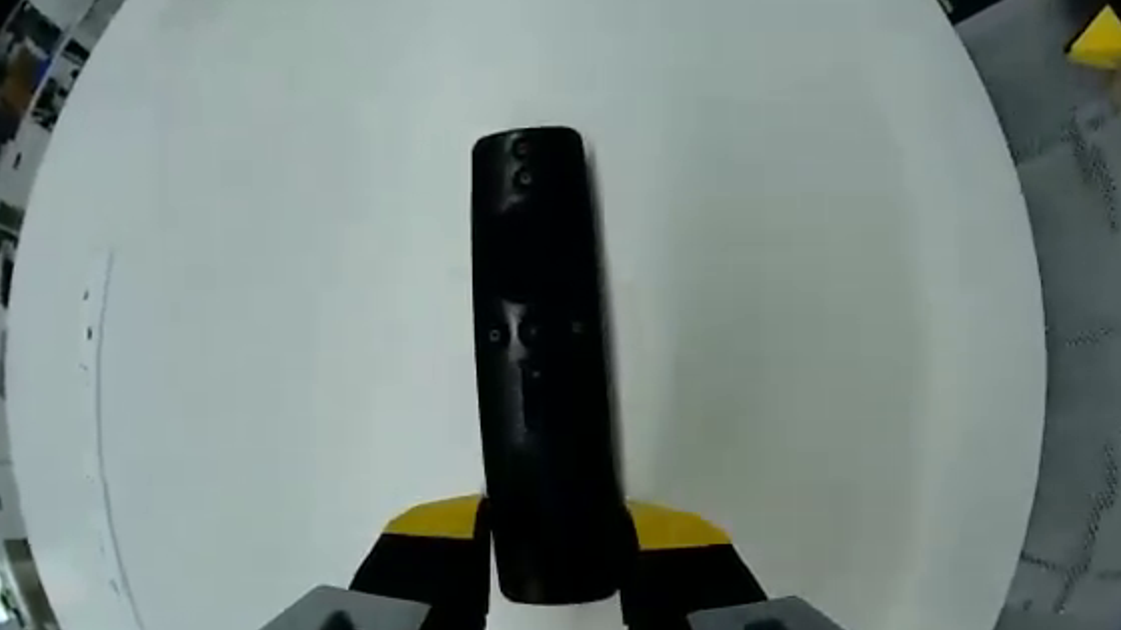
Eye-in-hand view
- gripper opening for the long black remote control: 1.5in.
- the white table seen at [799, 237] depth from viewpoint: 5.4in.
